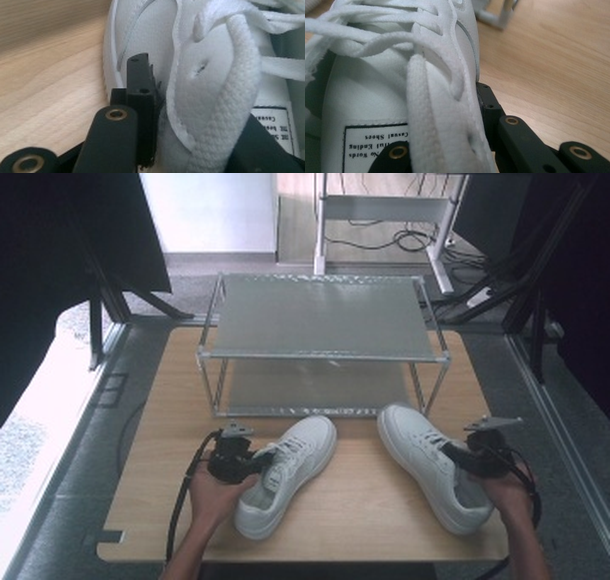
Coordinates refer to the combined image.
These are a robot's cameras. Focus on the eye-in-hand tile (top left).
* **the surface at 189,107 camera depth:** 7.7 cm.
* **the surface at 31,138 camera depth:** 14.3 cm.
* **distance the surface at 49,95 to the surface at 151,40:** 7.5 cm.
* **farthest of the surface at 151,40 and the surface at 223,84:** The surface at 151,40.
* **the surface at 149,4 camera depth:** 13.7 cm.
